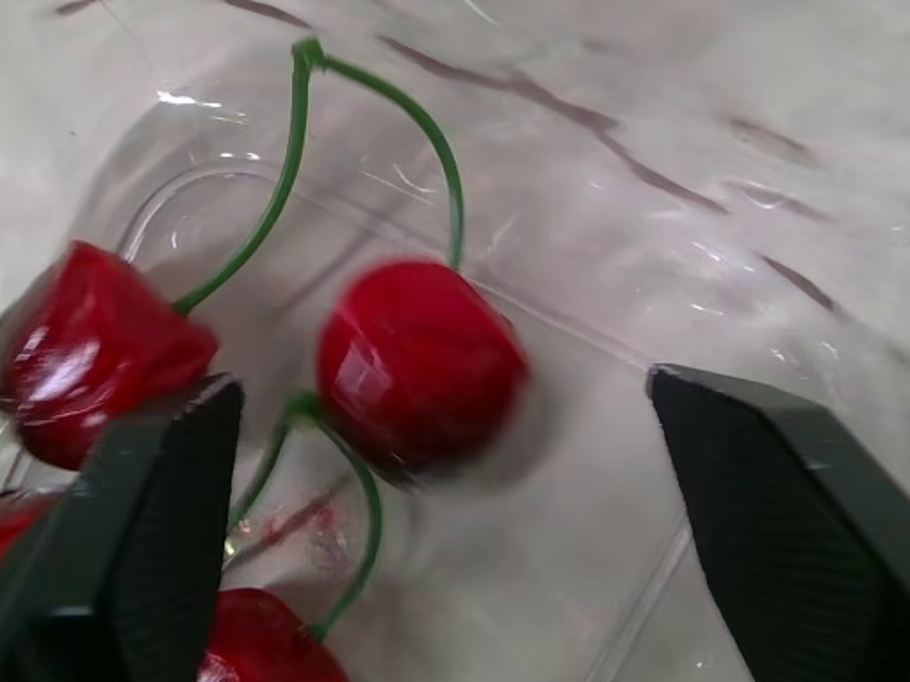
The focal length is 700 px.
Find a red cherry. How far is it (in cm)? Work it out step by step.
Location: (91, 344)
Opposite edges: (16, 430), (154, 292)
Apparent span = sqrt((154 - 16)**2 + (430 - 292)**2) = 195 px
Real span ~ 2.8 cm
Distance from the camera = focal length * real span / apparent span = 700 * 2.8 / 195 = 10.1 cm
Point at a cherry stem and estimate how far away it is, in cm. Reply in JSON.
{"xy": [301, 57], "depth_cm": 11.8}
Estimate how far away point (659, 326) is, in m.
0.117
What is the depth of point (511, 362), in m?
0.106
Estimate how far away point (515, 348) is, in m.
0.108
